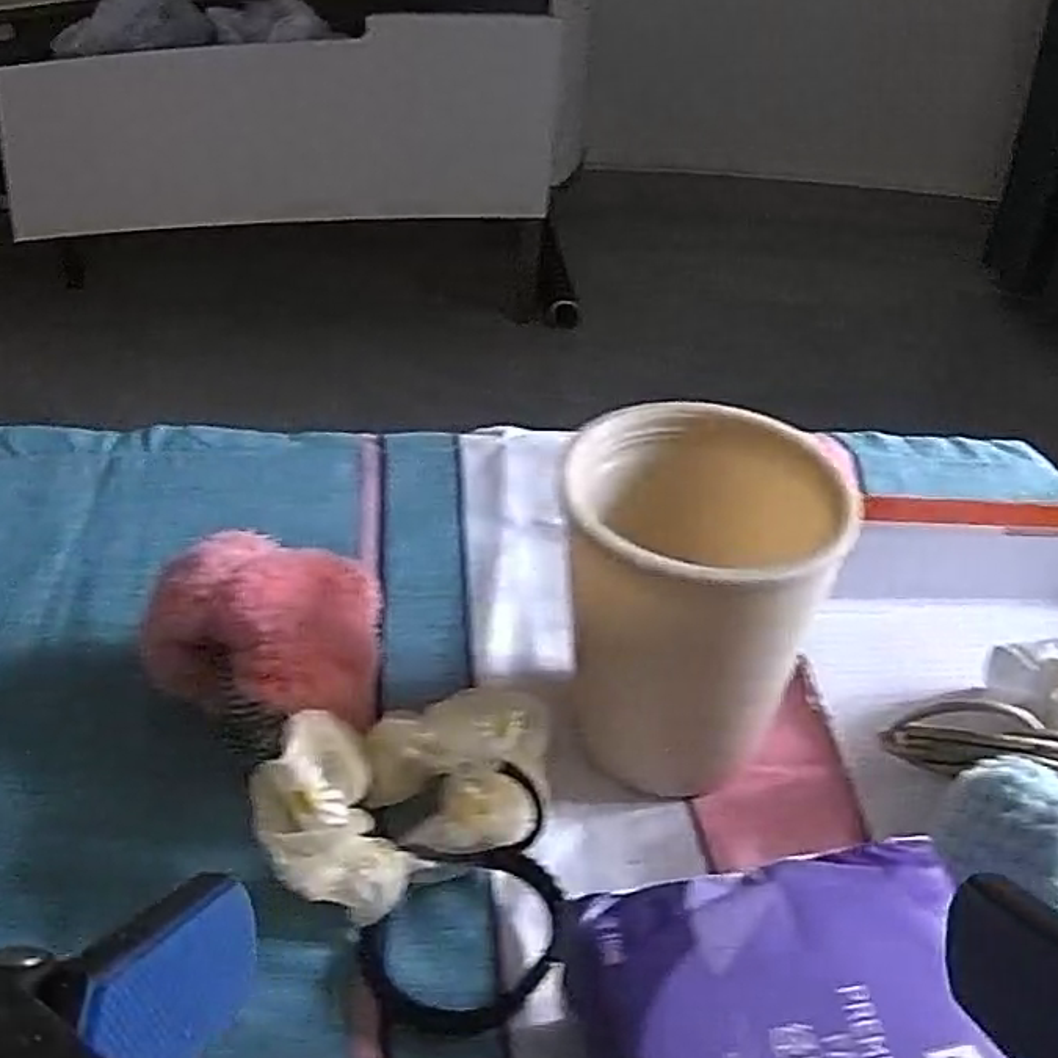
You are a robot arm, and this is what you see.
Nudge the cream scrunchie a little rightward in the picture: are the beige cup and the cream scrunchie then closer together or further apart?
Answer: closer together
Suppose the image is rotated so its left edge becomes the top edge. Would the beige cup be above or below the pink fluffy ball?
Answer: below
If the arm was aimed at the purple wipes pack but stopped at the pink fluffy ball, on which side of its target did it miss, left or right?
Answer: left
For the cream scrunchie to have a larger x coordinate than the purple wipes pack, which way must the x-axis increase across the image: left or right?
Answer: left
